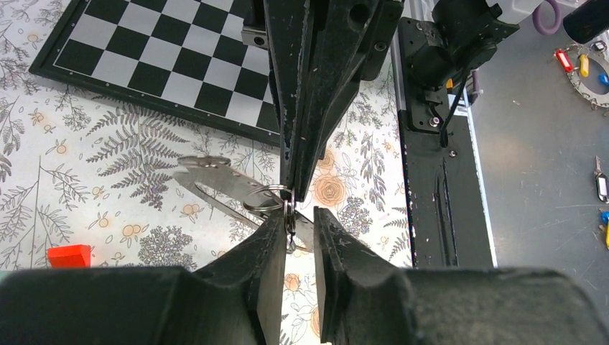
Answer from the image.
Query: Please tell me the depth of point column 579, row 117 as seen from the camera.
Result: 564 mm
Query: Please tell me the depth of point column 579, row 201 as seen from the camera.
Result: 501 mm
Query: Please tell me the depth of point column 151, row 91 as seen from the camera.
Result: 334 mm
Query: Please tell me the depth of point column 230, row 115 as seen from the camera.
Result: 353 mm
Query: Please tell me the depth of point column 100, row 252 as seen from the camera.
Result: 296 mm
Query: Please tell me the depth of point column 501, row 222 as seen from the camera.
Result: 441 mm
